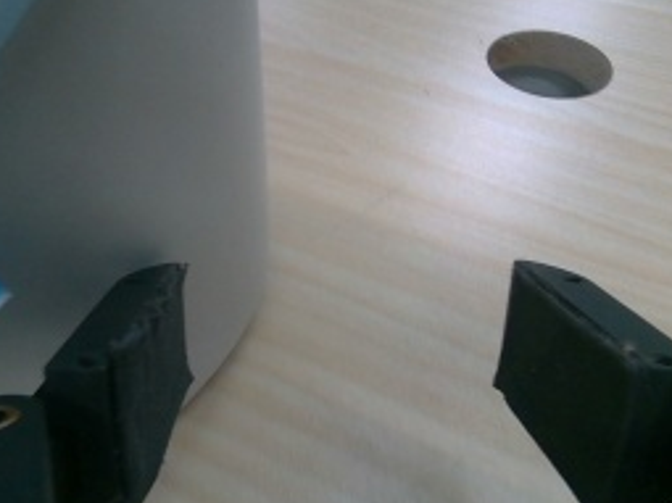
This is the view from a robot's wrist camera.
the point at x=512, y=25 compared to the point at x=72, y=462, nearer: The point at x=72, y=462.
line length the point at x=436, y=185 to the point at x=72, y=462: 155 mm.
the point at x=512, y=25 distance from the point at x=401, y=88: 69 mm.
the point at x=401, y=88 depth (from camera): 229 mm.
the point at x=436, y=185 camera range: 197 mm.
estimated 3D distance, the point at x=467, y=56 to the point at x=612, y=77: 57 mm.
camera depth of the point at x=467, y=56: 243 mm.
